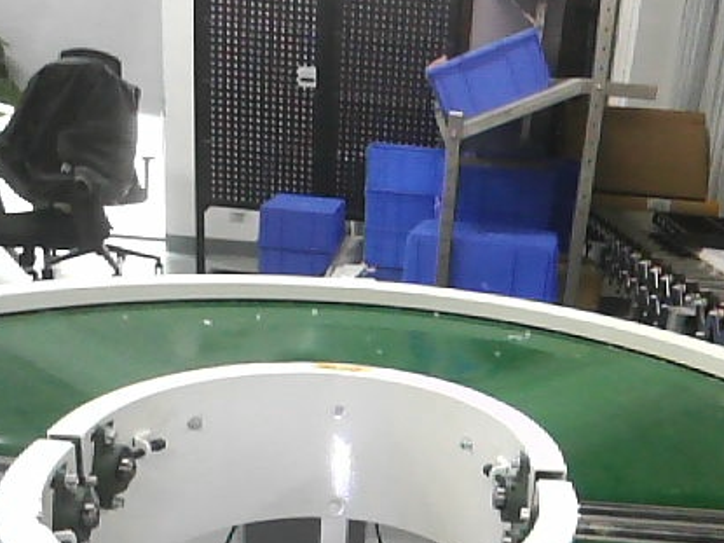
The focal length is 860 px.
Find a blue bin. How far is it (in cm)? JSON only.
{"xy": [501, 72], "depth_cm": 257.0}
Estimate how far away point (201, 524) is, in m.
1.175
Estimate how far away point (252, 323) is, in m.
1.543
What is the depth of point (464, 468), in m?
1.150
